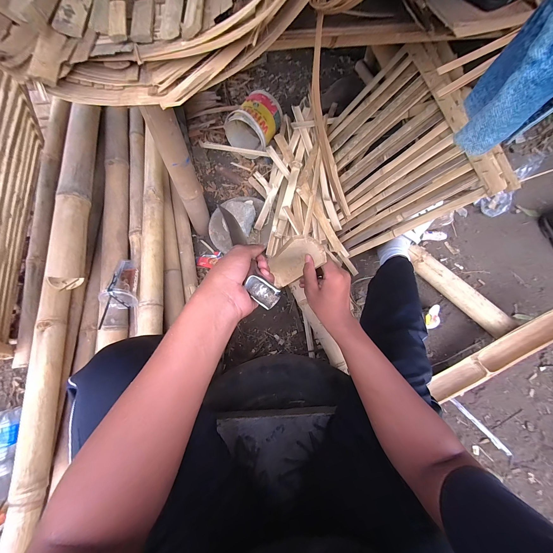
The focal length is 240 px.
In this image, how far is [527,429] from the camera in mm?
748

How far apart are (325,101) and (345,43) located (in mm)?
601

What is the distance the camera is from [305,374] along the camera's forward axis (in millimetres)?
611

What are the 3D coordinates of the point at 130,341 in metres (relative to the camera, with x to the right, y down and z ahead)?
(-0.206, 0.092, 0.346)

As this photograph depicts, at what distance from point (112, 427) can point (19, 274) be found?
0.85m

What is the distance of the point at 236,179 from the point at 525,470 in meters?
1.37

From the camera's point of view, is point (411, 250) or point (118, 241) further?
point (411, 250)

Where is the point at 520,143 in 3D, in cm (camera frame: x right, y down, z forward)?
(104.7, -57.2, 104.8)

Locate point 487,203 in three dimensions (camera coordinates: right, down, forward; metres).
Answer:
(0.827, -0.287, 0.960)

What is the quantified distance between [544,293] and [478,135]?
106.0 cm

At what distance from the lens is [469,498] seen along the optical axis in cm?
27.4

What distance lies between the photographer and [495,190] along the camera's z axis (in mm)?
552

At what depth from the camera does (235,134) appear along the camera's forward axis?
3.396ft

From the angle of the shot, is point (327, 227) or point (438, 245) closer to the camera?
point (327, 227)

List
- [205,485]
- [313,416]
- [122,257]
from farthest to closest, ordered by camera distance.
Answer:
[122,257], [313,416], [205,485]

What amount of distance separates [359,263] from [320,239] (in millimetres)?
187

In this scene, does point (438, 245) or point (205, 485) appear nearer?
point (205, 485)

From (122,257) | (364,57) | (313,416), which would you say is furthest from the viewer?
(364,57)

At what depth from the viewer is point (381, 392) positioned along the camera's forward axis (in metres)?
0.37

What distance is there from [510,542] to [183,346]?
376mm

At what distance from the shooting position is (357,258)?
924 millimetres

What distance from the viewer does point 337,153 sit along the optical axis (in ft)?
2.91

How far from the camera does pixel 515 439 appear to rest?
74.3 cm
